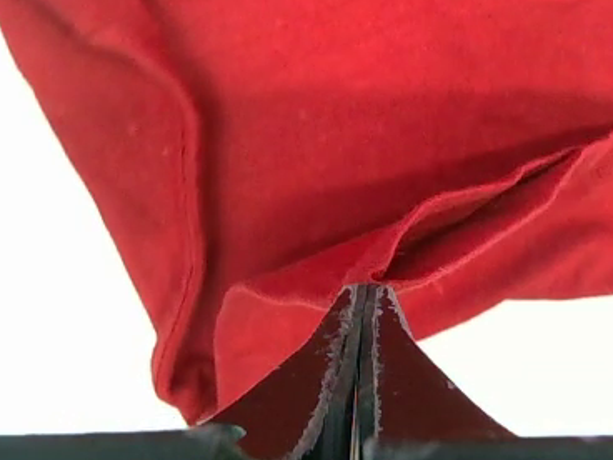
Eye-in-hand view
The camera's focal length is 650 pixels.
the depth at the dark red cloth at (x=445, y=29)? 9.3 inches
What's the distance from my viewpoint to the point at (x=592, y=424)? 11.6 inches
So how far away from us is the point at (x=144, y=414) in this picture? 11.2 inches
